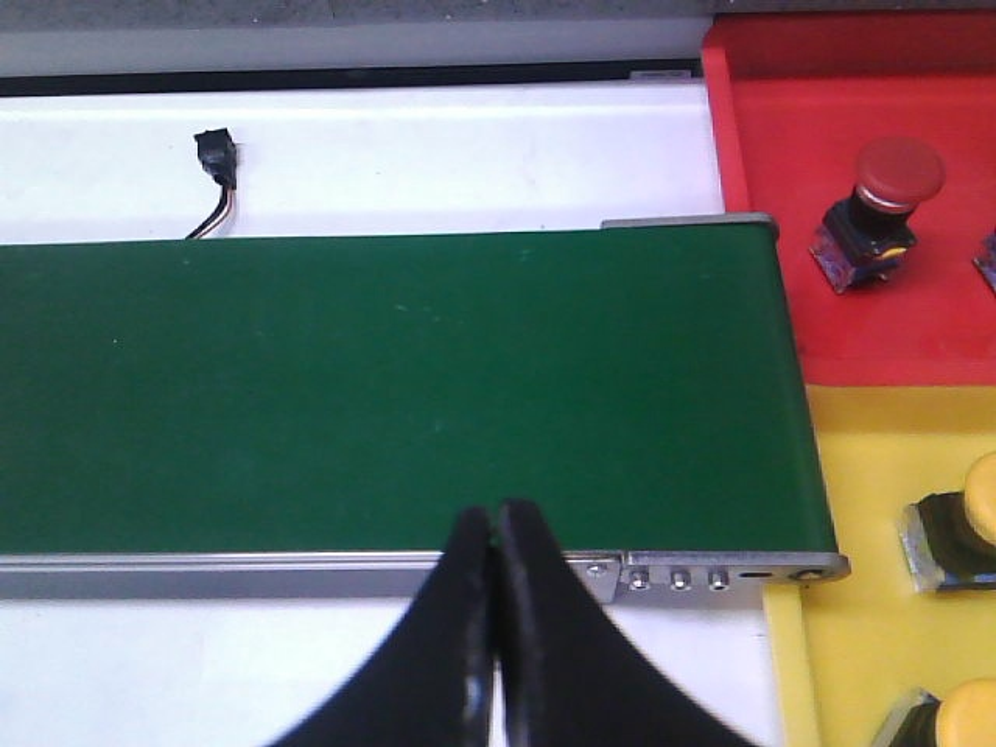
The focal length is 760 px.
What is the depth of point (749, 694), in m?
0.315
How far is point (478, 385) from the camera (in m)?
0.317
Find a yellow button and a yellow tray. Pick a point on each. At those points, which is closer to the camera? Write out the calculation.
Yellow button: pixel (981, 483), depth ≈ 27.5 cm
Yellow tray: pixel (859, 638), depth ≈ 32.1 cm
Compare the depths: 27.5 < 32.1
Closer: yellow button
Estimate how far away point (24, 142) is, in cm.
50.1
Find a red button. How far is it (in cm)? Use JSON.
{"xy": [900, 170], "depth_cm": 34.4}
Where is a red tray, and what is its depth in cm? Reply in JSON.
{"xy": [806, 86], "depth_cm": 47.5}
